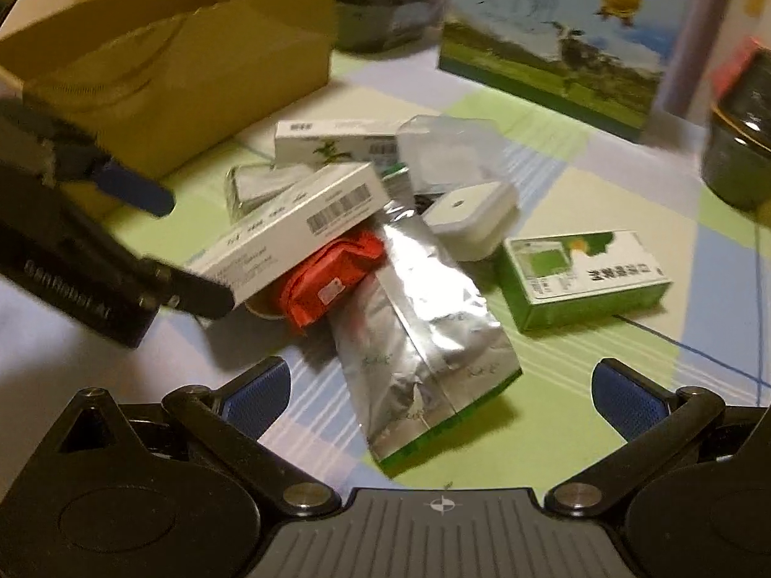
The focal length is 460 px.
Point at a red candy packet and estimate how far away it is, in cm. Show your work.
Position in the image: (307, 291)
Endpoints: (283, 312), (374, 235)
Apparent size = √((374 - 283)² + (312 - 235)²) = 119 px
True size ≈ 6.2 cm
Depth = focal length × true size / apparent size = 460 × 6.2 / 119 = 24.0 cm
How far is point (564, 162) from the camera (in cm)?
44.7
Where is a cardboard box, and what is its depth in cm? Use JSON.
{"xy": [575, 31], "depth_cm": 46.5}
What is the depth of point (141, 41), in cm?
25.4
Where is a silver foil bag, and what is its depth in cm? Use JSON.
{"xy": [424, 349], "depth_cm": 21.0}
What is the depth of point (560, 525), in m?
0.051
